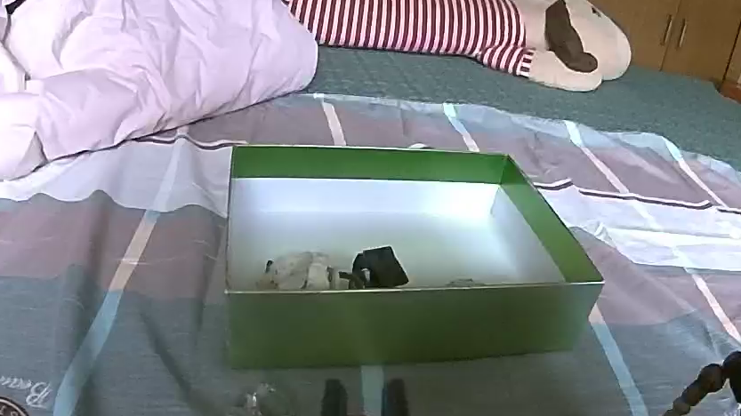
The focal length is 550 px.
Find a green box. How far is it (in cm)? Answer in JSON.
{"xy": [455, 215], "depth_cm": 55.5}
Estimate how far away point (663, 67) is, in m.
1.42
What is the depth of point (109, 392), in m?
0.33
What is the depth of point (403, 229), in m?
0.53
